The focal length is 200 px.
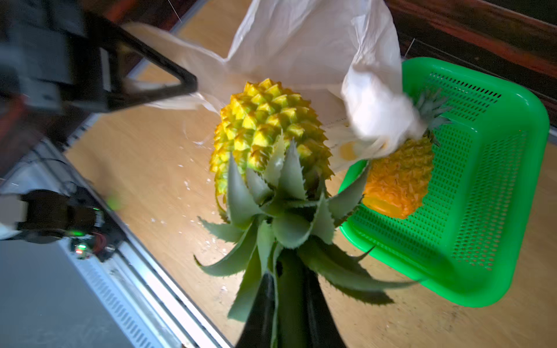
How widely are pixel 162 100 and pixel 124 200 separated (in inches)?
17.71

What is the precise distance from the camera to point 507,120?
38.0 cm

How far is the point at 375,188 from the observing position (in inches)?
13.15

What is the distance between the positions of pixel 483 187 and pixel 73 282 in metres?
0.907

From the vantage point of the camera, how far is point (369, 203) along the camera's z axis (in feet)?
1.220

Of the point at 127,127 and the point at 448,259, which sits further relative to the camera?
the point at 127,127

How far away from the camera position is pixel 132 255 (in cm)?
46.0

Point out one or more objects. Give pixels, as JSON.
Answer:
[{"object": "white plastic bag", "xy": [300, 39]}, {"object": "green mesh basket", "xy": [512, 168]}]

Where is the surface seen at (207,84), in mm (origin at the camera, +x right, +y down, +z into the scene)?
(-78, -86, 204)

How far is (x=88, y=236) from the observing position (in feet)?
1.480

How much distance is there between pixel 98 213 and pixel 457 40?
2.925 feet

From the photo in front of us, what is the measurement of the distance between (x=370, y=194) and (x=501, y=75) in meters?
0.386

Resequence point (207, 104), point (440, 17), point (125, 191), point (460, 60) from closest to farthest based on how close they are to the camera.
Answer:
1. point (207, 104)
2. point (440, 17)
3. point (460, 60)
4. point (125, 191)

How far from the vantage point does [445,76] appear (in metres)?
0.377

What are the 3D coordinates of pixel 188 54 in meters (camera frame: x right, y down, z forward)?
(-0.090, -0.105, 0.186)

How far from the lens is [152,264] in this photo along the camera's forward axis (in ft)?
1.474

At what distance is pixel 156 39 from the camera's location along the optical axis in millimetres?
167

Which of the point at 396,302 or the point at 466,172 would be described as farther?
the point at 466,172
